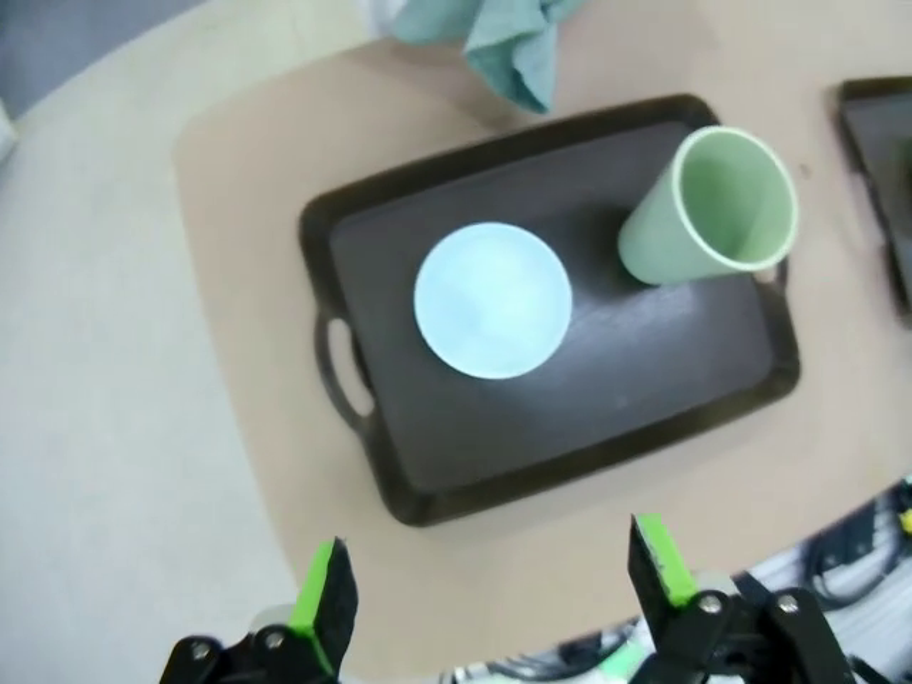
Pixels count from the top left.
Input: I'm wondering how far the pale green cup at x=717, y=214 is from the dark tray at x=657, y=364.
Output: 15.4 cm
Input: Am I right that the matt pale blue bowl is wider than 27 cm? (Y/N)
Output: N
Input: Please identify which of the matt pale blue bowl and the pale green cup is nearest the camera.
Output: the pale green cup
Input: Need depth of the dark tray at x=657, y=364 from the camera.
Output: 44.7 cm
